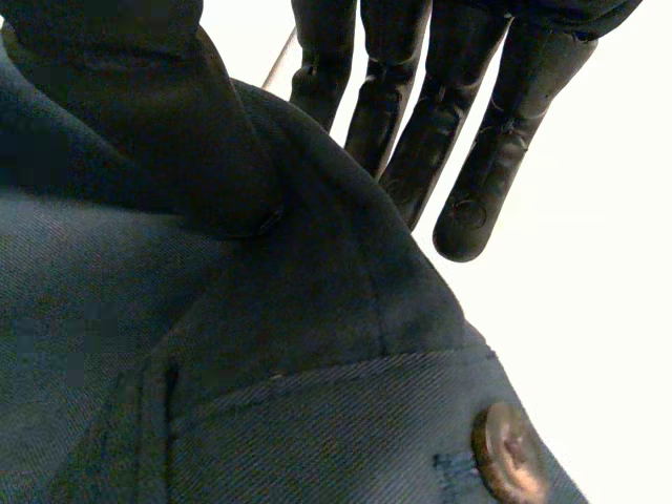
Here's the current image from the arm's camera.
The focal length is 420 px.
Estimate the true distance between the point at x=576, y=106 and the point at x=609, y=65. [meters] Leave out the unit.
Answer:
0.062
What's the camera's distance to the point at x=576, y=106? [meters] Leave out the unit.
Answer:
0.569
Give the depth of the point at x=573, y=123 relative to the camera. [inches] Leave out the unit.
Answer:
22.4
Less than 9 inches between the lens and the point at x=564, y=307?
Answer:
Nope.
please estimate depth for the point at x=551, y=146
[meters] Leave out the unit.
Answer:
0.583
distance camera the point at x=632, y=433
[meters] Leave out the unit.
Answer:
0.505
